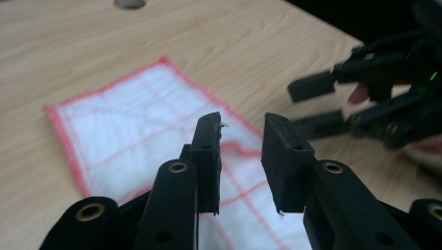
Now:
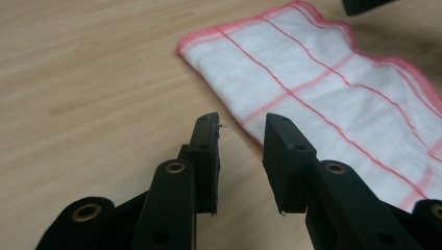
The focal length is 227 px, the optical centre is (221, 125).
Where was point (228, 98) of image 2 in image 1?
[90, 158]
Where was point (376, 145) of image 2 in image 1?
hidden
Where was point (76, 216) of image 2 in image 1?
on the gripper
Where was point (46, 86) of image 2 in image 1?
out of view
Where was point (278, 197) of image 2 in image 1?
on the gripper
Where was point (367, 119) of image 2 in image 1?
hidden
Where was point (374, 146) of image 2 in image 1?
hidden
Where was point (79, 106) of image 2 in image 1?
out of view
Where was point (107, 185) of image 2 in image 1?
out of view
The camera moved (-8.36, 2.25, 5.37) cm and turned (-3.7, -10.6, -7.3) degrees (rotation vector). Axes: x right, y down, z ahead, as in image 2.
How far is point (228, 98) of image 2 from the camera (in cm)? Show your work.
In image 1: (90, 158)
Lens distortion: small
Without the rotation = (90, 158) rotated by (3.7, 10.6, 7.3) degrees = (140, 128)
Disparity in x = 140 - 228 = -88 px
Pixels from centre = 140 - 221 = -81 px
Depth = (focal length * move right - pixels from centre * move ahead) / disparity = (227 * (-8.36) - (-81) * 5.37) / (-88) = (-1897.72 - (-434.97)) / (-88) = -1462.75 / (-88) = 16.6 cm
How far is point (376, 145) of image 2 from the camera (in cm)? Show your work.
In image 1: hidden, so can't triangulate
Estimated depth: about 14.9 cm
